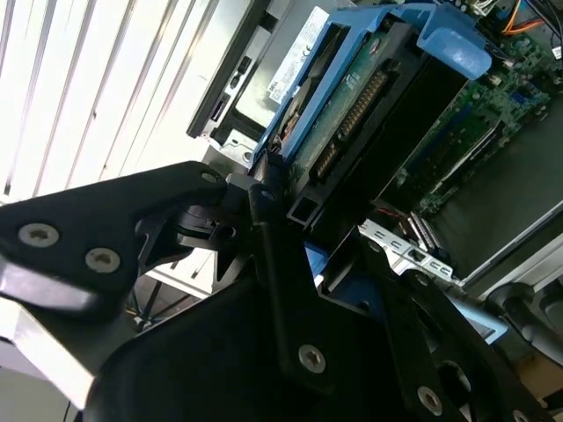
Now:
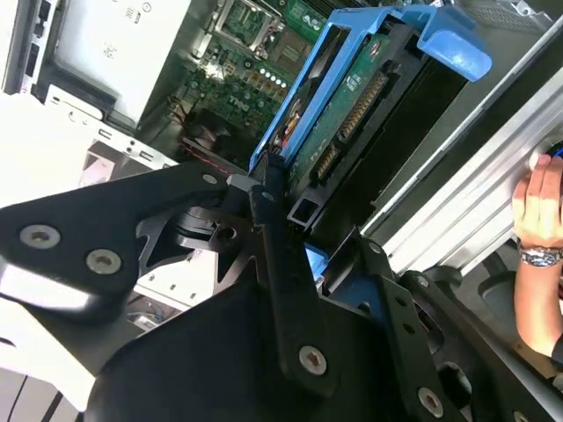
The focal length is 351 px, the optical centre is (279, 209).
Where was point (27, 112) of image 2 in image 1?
[141, 135]
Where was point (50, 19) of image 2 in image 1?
[248, 69]
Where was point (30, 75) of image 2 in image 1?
[215, 117]
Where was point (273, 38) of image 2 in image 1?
hidden
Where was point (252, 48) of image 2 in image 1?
hidden
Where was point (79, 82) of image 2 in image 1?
[254, 122]
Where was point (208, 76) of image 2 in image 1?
hidden
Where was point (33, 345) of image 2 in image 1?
on the gripper
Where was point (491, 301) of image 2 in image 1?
[552, 316]
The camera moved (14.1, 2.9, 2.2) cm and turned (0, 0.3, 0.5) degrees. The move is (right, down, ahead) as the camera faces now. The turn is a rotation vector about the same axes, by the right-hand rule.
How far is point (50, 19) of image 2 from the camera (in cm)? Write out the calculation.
Match in image 1: (248, 69)
Lens distortion: small
With the camera's turn undone = (248, 69) rotated by (0, -0.3, -0.5) degrees = (245, 69)
Shift in x = 245 - 50 = 195 px
Pixels from centre = 245 - 279 = -34 px
Depth = (focal length * move right - pixels from centre * move ahead) / shift = (351 * 14.1 - (-34) * 2.2) / 195 = (4949.1 - (-74.8)) / 195 = 5023.9 / 195 = 25.8 cm
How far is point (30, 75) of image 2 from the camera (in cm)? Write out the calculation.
Match in image 1: (215, 117)
Lens distortion: small
With the camera's turn undone = (215, 117) rotated by (0, -0.3, -0.5) degrees = (212, 117)
Shift in x = 212 - 30 = 182 px
Pixels from centre = 212 - 279 = -67 px
Depth = (focal length * move right - pixels from centre * move ahead) / shift = (351 * 14.1 - (-67) * 2.2) / 182 = (4949.1 - (-147.4)) / 182 = 5096.5 / 182 = 28.0 cm
